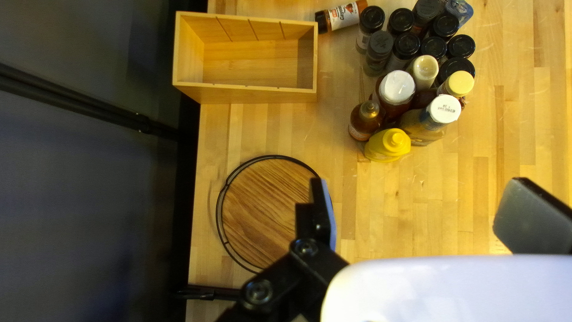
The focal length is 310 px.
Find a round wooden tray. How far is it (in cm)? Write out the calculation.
Pixel: (267, 186)
Edge pixels: (237, 262), (281, 155)
Size in the image = √((281 − 237)² + (262 − 155)²) = 116 px
Actual size ≈ 24.1 cm
Distance from the camera = focal length × actual size ÷ size in the image = 310 × 24.1 ÷ 116 = 64.4 cm
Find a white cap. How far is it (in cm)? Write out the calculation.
Pixel: (396, 89)
Edge pixels: (384, 100), (410, 75)
Size in the image = √((410 − 384)² + (100 − 75)²) = 36 px
Actual size ≈ 5.7 cm
Distance from the camera = focal length × actual size ÷ size in the image = 310 × 5.7 ÷ 36 = 49.1 cm
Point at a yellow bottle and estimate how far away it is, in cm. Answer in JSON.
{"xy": [388, 144], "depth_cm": 51.7}
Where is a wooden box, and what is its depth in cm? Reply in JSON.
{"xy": [245, 59], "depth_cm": 70.1}
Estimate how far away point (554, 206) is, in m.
0.120
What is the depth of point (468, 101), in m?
0.634
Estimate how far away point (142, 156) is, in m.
0.766
